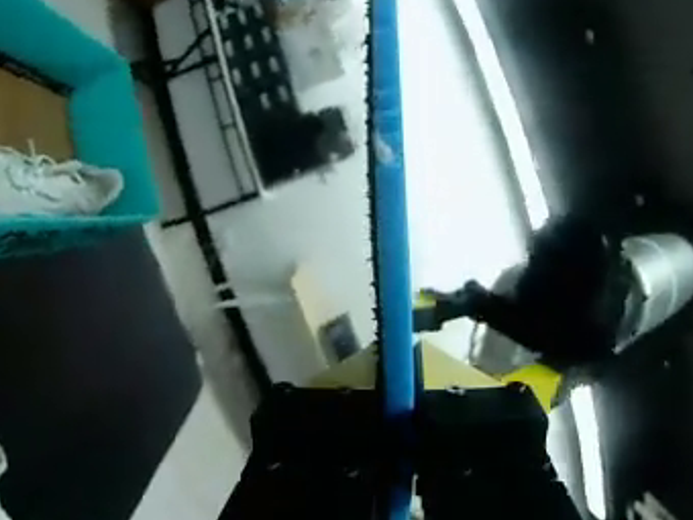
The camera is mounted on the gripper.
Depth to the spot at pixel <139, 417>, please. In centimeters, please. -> around 63.1 cm
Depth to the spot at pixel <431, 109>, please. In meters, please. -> around 3.038 m
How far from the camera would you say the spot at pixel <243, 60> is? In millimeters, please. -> around 2572 mm
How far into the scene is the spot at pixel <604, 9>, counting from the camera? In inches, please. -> around 82.8 in
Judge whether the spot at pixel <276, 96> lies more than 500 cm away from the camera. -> nope
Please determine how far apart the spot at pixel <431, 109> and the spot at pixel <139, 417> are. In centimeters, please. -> around 295.0 cm
